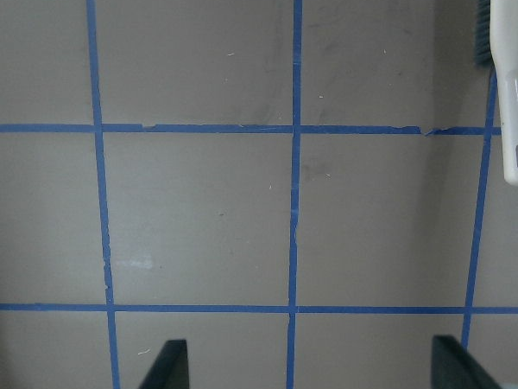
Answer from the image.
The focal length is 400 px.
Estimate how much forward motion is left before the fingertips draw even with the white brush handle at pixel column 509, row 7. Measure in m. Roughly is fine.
0.28 metres more.
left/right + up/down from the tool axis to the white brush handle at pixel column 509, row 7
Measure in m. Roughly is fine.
Needs 0.23 metres to the right and 0.23 metres up to point at the white brush handle at pixel column 509, row 7.
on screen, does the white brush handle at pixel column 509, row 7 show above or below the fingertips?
In the shot, the white brush handle at pixel column 509, row 7 is above the fingertips.
